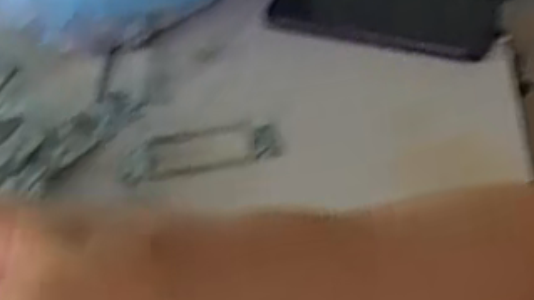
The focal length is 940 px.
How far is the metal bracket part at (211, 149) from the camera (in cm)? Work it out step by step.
Opposite edges: (121, 164), (280, 137)
True span ≈ 11.0 cm
Apparent span = √((280 - 121)² + (164 - 137)²) = 161 px
Distance from the camera = focal length · true span / apparent span = 940 · 11.0 / 161 = 64.2 cm
